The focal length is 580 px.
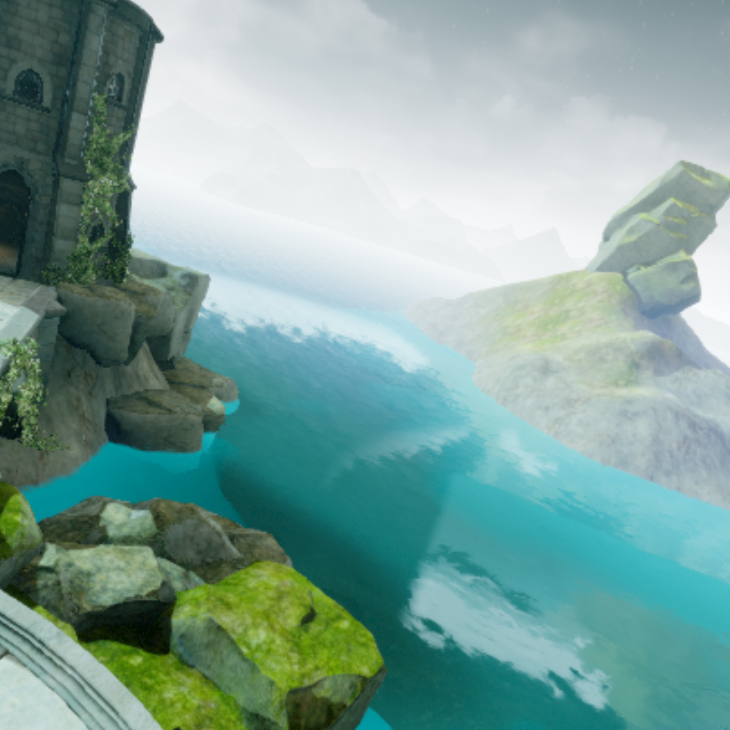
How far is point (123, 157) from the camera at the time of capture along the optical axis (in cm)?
2045

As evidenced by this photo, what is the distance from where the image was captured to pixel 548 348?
53.5 m

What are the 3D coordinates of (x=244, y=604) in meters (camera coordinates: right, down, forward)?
(-2.31, 4.51, 10.64)

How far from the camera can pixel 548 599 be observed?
31425 mm

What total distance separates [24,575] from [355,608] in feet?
65.3

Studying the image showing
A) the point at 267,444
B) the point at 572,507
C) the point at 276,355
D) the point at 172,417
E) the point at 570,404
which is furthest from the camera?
the point at 276,355

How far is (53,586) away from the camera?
918 cm

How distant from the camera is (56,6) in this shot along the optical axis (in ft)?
56.4

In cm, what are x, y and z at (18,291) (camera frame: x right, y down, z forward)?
(-1121, -237, 1748)

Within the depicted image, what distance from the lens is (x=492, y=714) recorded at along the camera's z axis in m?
22.5

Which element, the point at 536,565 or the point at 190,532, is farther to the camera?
the point at 536,565

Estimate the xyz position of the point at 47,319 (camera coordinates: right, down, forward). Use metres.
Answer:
(-9.74, -1.36, 16.66)

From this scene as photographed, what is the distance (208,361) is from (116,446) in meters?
36.5

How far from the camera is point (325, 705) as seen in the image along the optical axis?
9768 mm

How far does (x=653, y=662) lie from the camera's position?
29.5 metres

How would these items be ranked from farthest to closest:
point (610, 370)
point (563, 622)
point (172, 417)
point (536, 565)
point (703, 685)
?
1. point (610, 370)
2. point (536, 565)
3. point (563, 622)
4. point (703, 685)
5. point (172, 417)

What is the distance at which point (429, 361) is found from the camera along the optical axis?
62.6 m

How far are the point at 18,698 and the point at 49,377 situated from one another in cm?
1540

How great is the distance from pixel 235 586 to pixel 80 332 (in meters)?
11.9

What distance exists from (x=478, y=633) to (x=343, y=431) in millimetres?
18019

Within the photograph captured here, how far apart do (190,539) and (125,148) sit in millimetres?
15473

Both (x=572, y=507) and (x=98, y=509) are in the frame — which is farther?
(x=572, y=507)
